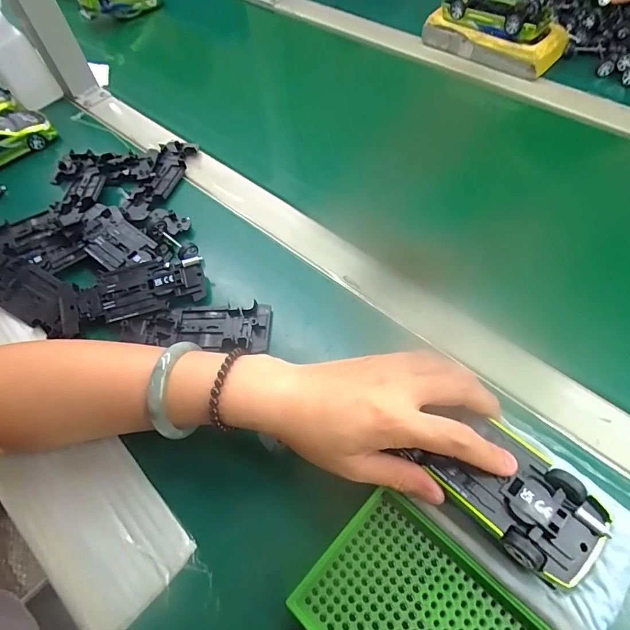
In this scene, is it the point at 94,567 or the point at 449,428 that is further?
the point at 94,567

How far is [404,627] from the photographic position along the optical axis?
236 mm

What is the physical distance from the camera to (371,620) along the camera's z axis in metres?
0.239

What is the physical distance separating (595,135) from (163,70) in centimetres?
78.3

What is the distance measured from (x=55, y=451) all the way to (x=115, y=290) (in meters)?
0.135

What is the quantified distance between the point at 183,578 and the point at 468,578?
6.98 inches

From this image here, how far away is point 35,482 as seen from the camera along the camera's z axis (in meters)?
0.300

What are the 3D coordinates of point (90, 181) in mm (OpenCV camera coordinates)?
(-241, -143, 449)

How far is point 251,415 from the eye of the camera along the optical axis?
0.827 feet

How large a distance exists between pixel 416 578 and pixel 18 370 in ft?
0.936

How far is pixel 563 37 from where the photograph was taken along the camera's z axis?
503mm

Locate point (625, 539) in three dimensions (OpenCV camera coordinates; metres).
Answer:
(0.174, 0.125, 0.234)

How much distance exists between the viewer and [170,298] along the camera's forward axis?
36.6 centimetres

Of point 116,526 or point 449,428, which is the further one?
point 116,526

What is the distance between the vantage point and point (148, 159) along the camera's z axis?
46.2 cm

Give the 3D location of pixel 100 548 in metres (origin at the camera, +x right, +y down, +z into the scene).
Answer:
(-0.142, 0.155, 0.277)

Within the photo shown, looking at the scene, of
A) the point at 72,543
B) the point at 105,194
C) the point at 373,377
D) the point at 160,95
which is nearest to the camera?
the point at 373,377

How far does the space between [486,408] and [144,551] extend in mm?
239

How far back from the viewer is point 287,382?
0.257 meters

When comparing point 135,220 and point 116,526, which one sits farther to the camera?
point 135,220

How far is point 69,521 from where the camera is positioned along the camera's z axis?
0.286 meters

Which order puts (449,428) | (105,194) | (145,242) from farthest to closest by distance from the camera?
(105,194)
(145,242)
(449,428)

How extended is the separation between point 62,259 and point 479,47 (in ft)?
1.774
